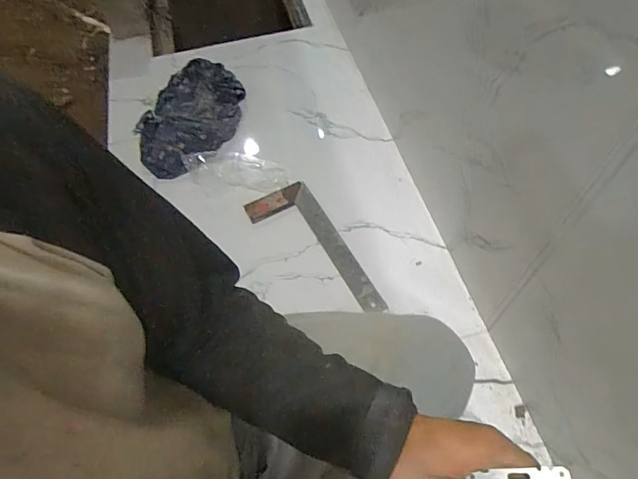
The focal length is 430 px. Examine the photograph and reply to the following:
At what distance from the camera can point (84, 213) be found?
29.3 cm

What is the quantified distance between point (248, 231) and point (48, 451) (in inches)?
24.46

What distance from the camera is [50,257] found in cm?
20.1

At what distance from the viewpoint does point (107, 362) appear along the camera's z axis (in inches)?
9.33

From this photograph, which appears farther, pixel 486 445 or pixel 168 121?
pixel 168 121

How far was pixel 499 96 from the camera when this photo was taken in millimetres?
494

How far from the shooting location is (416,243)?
77.8cm

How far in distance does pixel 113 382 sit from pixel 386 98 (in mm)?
1030

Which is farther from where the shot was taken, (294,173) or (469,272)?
(294,173)

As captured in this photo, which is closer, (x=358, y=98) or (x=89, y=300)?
(x=89, y=300)

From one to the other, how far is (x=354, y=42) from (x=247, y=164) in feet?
1.562

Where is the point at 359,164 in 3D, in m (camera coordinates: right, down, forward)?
(0.088, -0.165, 0.937)

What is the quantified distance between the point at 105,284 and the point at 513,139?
0.465 meters

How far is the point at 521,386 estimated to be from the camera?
2.028 feet

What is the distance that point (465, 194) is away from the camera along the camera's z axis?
64.7 cm

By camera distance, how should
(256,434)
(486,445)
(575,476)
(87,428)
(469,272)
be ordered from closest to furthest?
(87,428) < (486,445) < (256,434) < (575,476) < (469,272)

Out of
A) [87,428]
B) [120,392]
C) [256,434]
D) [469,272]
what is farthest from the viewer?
[469,272]

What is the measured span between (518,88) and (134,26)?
1.113 metres

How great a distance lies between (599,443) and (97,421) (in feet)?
1.821

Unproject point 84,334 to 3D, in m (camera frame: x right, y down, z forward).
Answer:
(-0.122, 0.049, 0.223)

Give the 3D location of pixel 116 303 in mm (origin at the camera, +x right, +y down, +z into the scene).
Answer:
(-115, 37, 245)

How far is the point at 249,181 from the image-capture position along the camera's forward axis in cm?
87.9

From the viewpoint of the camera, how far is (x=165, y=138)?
900 millimetres
